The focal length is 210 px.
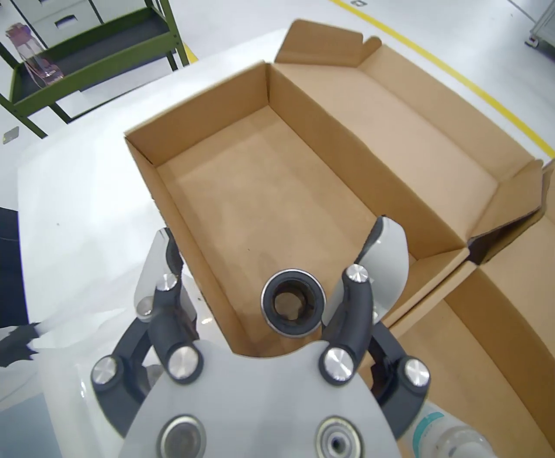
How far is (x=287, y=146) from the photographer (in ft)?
0.96

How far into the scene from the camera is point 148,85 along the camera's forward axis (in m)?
0.37

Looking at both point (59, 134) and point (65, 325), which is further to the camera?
point (59, 134)

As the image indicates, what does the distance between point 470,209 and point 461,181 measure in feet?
0.17

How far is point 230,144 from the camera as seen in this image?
0.990 feet

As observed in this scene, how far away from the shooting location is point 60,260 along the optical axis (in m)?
0.26

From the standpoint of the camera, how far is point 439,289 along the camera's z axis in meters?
0.16

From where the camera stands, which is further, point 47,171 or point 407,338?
point 47,171

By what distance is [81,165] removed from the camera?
0.32 metres

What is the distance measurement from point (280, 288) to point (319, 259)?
70 mm

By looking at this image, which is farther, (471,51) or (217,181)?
(471,51)

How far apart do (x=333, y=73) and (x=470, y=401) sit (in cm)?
43.2

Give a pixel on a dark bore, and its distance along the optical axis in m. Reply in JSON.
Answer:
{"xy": [294, 304], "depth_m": 0.214}

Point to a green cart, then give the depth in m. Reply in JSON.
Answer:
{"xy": [86, 38], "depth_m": 0.780}

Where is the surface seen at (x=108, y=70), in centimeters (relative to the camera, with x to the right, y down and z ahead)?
(-58.6, -54.0, 70.1)

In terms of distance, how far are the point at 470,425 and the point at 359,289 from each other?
0.25 metres

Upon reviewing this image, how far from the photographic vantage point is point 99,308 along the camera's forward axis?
23.6 cm

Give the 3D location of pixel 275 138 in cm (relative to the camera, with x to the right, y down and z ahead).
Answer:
(0.5, -11.8, 30.0)

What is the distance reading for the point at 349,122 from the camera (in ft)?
0.74
